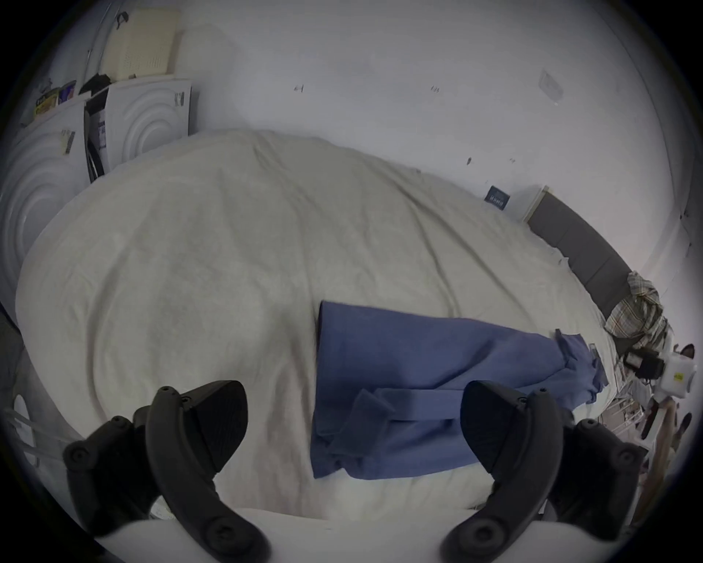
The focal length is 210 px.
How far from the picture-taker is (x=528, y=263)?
521 mm

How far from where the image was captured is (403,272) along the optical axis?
0.291m

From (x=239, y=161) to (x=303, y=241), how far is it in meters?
0.365

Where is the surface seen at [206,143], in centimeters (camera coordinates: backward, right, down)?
(-51.8, -52.3, -49.9)

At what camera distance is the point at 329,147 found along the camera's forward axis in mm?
755

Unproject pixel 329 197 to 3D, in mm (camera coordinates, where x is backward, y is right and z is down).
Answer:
(-383, -44, -164)

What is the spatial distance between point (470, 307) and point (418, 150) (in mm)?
989

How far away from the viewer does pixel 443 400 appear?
157 mm

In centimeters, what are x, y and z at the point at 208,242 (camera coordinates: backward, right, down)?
(-22.4, -18.4, -5.1)

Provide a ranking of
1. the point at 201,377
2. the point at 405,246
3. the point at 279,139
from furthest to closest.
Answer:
the point at 279,139 > the point at 405,246 > the point at 201,377

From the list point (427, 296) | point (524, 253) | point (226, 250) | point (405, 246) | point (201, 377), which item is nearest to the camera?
point (201, 377)

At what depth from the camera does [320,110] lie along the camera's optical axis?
0.806m

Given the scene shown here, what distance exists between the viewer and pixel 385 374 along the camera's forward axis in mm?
177

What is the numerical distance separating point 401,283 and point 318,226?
14.7 centimetres

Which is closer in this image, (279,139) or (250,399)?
(250,399)

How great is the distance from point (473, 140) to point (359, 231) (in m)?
1.083

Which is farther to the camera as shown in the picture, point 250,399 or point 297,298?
point 297,298

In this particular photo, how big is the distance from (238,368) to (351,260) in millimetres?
187

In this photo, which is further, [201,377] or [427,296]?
[427,296]

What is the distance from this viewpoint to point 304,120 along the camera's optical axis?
2.757ft

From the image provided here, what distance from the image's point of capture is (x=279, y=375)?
156 millimetres

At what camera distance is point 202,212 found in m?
0.258

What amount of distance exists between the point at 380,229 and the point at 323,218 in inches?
3.96
